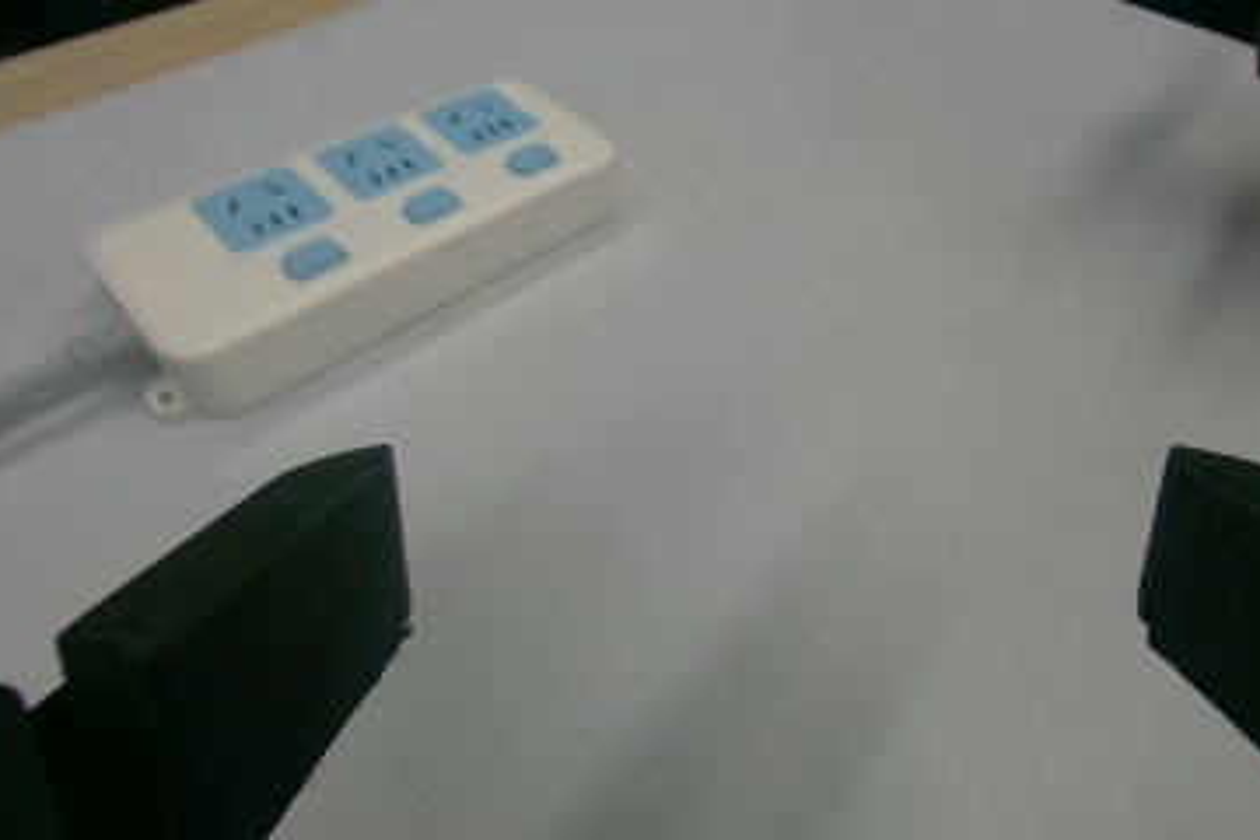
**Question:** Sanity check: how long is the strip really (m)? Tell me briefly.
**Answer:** About 0.164 metres, I think.

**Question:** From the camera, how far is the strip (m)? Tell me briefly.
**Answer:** 0.244 metres, roughly.

